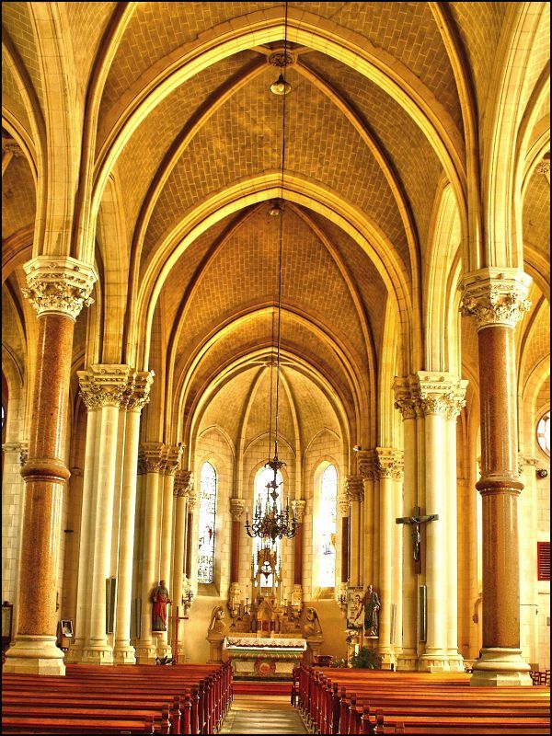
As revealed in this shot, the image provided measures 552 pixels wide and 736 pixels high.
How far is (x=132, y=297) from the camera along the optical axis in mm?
21219

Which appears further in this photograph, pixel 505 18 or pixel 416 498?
pixel 416 498

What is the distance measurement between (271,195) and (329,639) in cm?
1893

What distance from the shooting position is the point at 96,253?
21375 millimetres

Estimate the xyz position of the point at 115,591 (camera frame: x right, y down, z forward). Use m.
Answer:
(-3.11, 4.32, 18.84)

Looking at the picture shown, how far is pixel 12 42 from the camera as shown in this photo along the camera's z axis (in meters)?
15.2

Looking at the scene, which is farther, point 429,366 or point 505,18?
point 429,366

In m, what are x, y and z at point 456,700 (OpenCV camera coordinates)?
(1.76, 3.23, 9.46)

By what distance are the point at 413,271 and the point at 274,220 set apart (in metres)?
6.97

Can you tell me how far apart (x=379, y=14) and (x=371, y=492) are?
14.3 m

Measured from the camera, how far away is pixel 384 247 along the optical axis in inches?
907

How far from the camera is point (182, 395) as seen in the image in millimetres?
30531

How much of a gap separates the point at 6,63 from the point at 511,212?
834 cm

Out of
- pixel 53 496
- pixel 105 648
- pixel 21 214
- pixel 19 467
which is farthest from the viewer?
pixel 19 467

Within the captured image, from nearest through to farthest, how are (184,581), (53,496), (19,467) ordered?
1. (53,496)
2. (19,467)
3. (184,581)

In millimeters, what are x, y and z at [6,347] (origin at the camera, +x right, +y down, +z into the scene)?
(-7416, -570, 26812)

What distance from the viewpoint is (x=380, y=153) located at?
21156 mm

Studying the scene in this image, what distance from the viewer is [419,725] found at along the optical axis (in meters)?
7.34

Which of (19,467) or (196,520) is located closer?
(19,467)

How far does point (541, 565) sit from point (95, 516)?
16.1m

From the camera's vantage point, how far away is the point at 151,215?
2230cm

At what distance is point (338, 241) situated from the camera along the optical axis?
27.1 m

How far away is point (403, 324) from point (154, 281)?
19.1 feet
